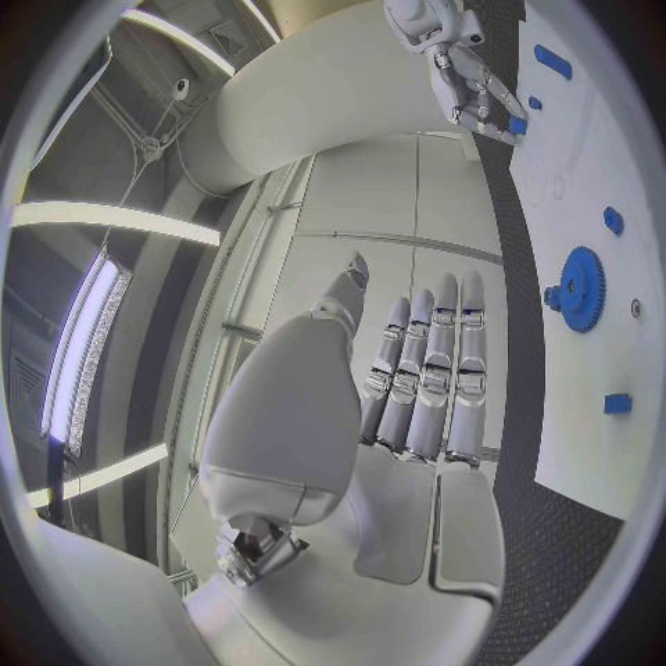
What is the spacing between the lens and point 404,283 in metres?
0.930

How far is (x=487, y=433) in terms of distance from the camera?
68.2 centimetres

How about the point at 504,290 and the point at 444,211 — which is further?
the point at 444,211

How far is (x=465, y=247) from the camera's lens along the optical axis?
84.3 centimetres

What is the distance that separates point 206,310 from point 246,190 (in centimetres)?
110.9

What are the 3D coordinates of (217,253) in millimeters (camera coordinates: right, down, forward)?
(-1119, -623, 1489)

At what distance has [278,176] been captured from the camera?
207.9cm

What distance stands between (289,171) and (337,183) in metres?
1.436

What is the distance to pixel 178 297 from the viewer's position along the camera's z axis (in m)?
1.376

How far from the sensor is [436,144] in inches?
39.91

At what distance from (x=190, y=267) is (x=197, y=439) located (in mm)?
1381

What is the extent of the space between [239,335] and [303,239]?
1049 mm

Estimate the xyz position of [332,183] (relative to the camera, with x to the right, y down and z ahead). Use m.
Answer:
(-0.033, -0.937, 1.265)

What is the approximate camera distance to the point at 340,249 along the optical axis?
1.121 meters

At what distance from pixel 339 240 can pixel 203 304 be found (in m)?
1.306

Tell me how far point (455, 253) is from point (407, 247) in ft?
0.901

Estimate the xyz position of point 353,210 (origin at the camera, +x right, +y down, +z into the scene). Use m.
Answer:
(0.110, -0.674, 1.145)

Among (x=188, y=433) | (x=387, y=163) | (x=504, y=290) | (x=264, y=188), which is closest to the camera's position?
(x=504, y=290)

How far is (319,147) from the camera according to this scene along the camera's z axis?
1187mm

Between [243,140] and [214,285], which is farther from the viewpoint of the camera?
[214,285]

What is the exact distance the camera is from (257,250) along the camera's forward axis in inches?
77.40

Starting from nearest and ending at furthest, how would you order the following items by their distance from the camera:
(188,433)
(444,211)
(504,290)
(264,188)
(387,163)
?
(504,290), (444,211), (387,163), (188,433), (264,188)

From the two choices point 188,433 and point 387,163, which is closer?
point 387,163
